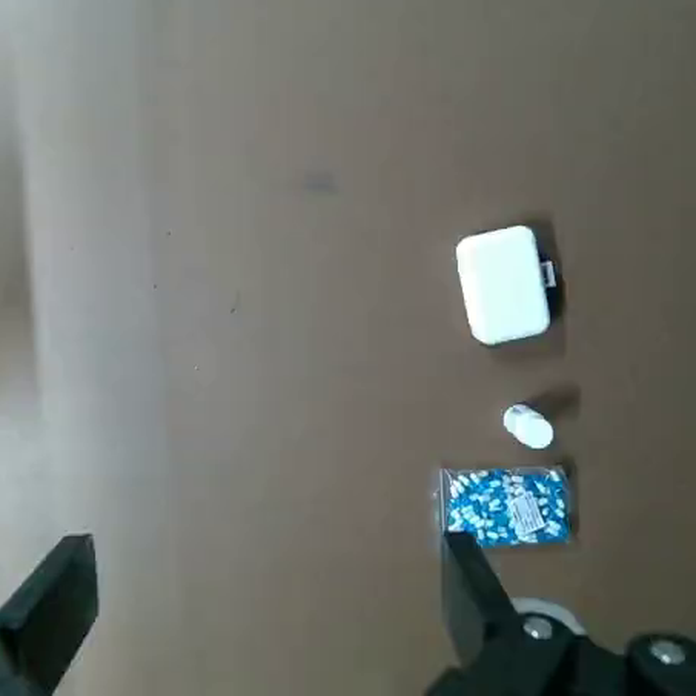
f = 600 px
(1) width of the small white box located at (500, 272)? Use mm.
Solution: 76 millimetres
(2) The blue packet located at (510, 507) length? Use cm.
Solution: 13.2 centimetres
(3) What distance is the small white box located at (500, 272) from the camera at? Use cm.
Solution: 57.9 centimetres
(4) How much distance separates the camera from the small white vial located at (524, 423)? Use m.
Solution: 0.587 metres
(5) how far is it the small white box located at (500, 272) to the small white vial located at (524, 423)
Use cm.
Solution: 15.1 centimetres
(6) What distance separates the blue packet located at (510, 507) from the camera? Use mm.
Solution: 624 millimetres
